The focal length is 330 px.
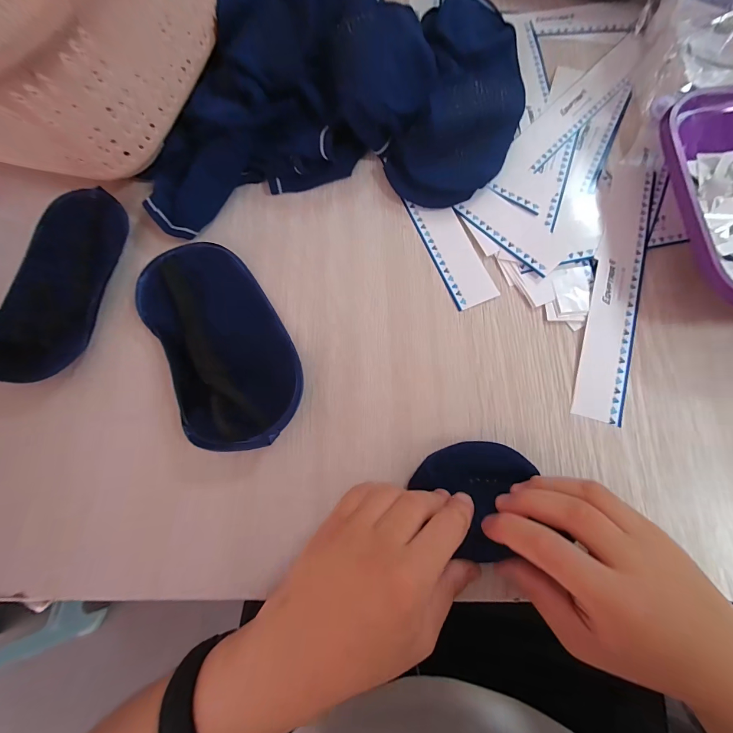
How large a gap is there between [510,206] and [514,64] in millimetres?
146

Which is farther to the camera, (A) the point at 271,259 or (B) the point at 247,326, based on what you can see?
(A) the point at 271,259

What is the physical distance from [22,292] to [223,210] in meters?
0.188

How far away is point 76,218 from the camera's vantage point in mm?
297

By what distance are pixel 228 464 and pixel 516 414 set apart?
214 mm

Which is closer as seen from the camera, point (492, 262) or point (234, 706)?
point (234, 706)

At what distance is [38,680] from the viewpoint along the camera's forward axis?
2.918 ft

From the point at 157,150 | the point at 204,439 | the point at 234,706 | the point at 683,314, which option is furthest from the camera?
the point at 157,150

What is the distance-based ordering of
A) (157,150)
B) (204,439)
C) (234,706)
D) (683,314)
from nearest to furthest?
(234,706)
(204,439)
(683,314)
(157,150)

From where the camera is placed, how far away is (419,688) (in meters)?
0.267

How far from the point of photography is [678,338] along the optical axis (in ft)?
0.803

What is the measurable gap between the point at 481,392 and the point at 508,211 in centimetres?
15.4

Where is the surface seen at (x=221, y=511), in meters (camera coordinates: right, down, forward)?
(-0.105, 0.105, 0.239)

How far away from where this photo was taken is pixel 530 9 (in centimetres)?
34.1

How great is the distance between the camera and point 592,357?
241mm

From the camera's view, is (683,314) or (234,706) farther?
(683,314)

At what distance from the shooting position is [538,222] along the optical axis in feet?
0.876

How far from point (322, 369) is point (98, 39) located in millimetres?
251

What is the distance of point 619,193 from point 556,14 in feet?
0.730

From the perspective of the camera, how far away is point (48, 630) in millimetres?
946

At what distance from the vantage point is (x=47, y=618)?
956 mm

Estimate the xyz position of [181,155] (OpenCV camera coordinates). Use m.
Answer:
(-0.155, -0.177, 0.277)

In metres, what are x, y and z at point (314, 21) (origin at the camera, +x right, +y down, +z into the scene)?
(-0.042, -0.279, 0.267)
